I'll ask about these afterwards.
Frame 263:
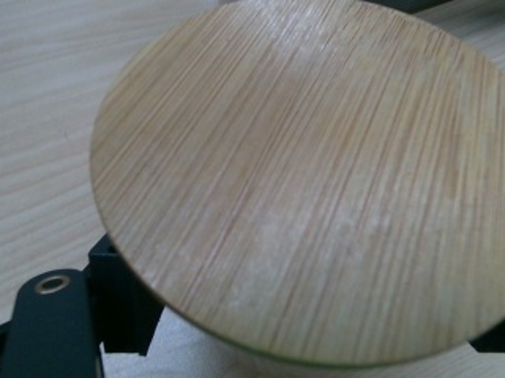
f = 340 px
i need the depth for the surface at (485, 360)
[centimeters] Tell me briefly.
The camera is 12.2 cm from the surface at (485, 360).
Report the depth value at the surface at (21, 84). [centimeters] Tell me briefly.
Looks like 21.8 cm.
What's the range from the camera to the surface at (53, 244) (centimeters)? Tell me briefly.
The camera is 15.9 cm from the surface at (53, 244).
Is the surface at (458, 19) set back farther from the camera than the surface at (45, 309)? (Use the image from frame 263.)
Yep.
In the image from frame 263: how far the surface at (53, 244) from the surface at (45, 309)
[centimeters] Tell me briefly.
They're about 10.4 cm apart.
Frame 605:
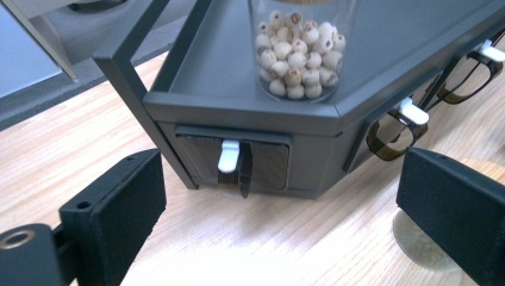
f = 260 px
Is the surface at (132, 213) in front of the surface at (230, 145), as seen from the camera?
Yep.
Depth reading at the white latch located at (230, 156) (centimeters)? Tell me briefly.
I'd say 17.4 cm.
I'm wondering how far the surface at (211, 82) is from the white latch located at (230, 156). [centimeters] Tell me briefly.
Roughly 5.8 cm.
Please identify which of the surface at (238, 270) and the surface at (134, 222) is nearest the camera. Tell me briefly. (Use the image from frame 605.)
The surface at (134, 222), it seems.
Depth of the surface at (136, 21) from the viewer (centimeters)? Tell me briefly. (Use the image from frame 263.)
It's about 24.4 cm away.
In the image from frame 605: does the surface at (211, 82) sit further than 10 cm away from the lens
Yep.
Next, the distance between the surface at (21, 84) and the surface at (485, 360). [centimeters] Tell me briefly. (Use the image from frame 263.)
Estimated: 28.1 cm.
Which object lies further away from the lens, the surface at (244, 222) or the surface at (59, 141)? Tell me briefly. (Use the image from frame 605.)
the surface at (59, 141)
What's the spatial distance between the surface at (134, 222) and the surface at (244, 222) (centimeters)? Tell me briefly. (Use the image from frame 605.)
That's roughly 18.1 cm.
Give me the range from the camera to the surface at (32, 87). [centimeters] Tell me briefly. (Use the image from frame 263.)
Close to 21.6 cm.
